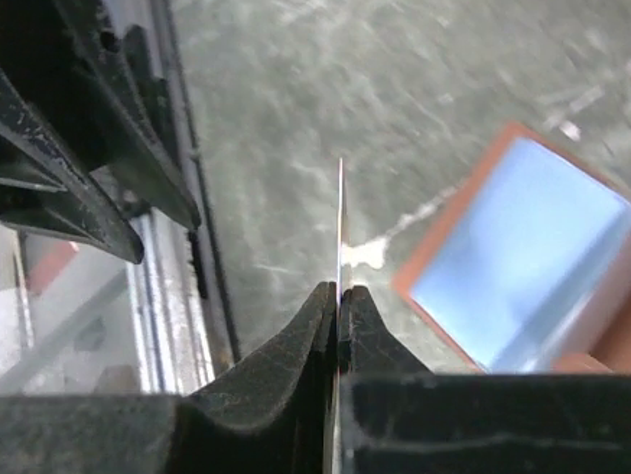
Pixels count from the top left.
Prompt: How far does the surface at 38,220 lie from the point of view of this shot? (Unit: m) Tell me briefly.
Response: 0.248 m or so.

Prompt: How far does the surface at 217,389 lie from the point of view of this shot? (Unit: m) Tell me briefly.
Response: 0.082 m or so.

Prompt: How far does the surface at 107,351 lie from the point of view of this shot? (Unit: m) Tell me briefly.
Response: 0.546 m or so.

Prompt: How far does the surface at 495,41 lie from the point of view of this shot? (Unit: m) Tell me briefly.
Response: 0.285 m or so.

